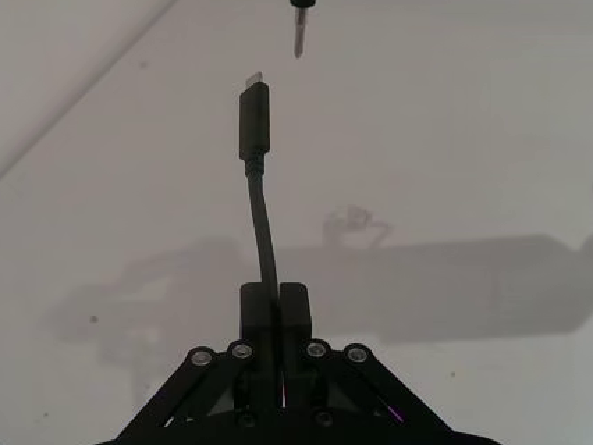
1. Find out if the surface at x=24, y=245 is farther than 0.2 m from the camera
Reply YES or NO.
YES
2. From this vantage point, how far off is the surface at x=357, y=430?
11.2 cm
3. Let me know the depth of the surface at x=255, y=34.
54.8 cm
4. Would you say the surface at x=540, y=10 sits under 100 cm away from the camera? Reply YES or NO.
YES
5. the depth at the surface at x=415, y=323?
31.6 cm
